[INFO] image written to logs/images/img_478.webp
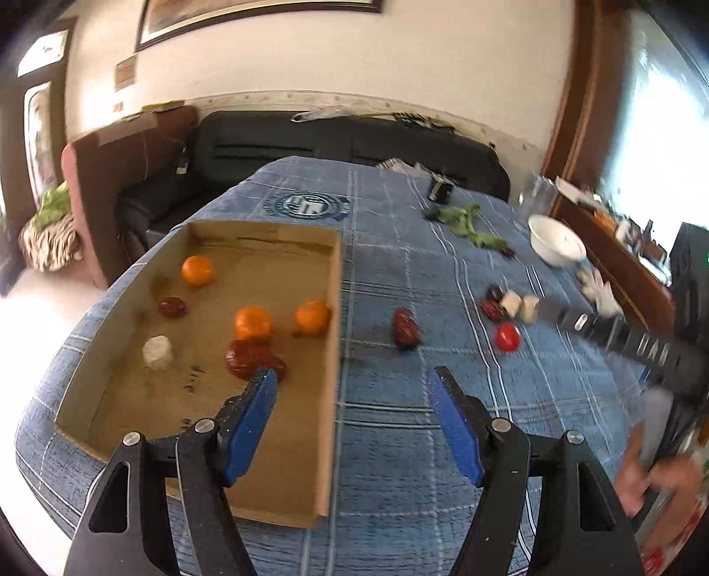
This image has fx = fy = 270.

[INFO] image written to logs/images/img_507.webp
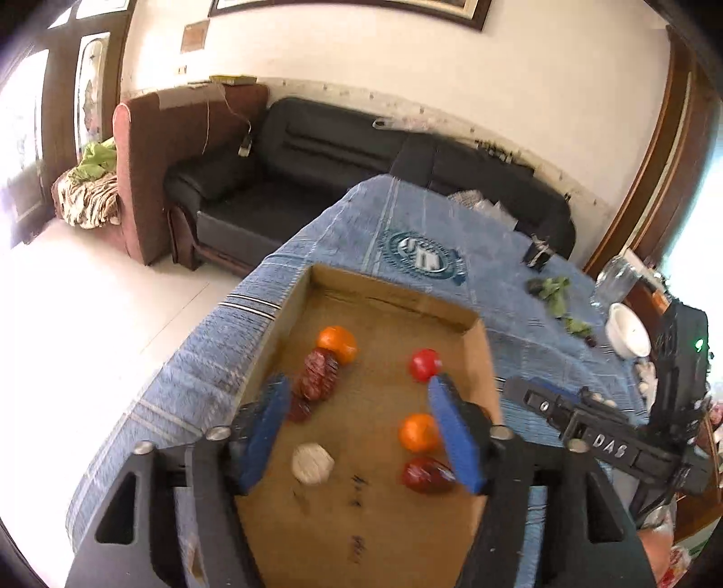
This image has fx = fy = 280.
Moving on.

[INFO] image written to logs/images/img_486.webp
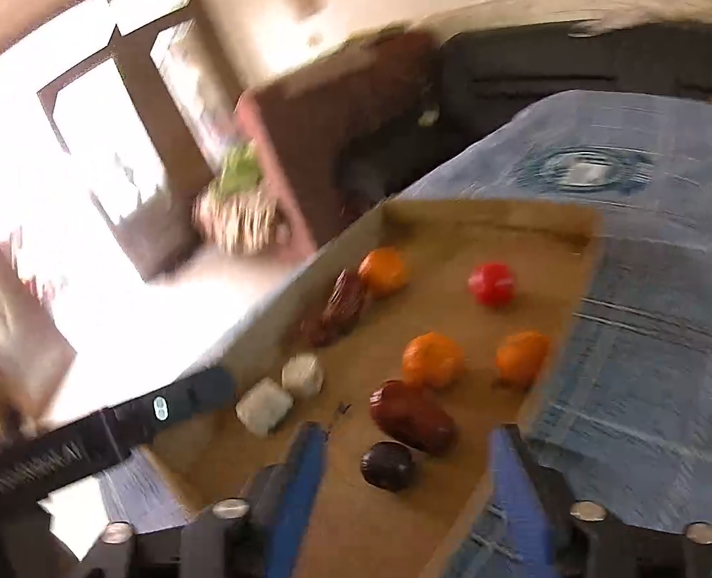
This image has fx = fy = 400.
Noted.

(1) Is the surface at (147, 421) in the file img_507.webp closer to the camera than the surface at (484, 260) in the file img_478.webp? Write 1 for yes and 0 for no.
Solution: 1
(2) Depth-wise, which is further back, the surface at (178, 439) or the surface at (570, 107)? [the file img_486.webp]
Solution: surface at (570, 107)
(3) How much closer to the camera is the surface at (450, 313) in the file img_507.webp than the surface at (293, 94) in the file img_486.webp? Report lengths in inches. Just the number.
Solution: 42.3
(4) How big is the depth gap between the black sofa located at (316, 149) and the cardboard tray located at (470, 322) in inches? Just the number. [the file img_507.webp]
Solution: 38.6
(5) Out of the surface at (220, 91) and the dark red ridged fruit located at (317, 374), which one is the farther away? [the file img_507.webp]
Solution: surface at (220, 91)
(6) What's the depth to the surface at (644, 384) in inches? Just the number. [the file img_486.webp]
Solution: 6.8
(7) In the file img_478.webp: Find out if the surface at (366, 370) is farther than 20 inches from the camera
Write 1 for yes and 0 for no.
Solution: 0
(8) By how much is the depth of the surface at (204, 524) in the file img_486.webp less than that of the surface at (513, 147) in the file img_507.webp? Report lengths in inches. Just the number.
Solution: 44.6
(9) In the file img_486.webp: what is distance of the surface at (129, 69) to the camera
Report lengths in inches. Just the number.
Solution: 98.0
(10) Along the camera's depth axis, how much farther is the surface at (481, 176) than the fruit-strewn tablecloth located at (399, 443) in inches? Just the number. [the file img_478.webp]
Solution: 41.9
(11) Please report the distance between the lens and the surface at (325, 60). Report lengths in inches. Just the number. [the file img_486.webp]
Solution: 55.9
